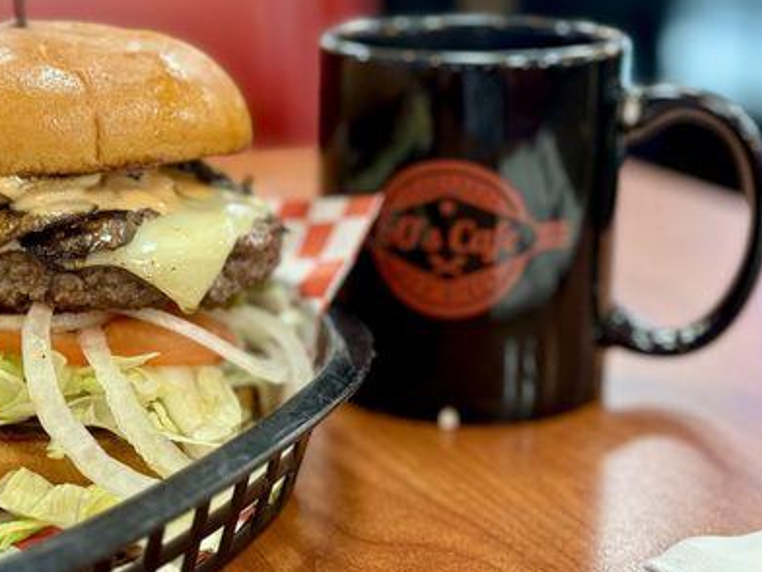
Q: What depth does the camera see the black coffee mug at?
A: About 0.46 m.
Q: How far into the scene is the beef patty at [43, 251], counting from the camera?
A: 0.43 m or so.
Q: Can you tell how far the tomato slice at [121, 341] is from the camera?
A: Approximately 0.45 m.
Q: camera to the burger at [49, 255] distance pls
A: It's about 0.43 m away.
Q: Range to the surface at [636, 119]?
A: Around 0.48 m.
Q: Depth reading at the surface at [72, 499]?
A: It's 0.42 m away.
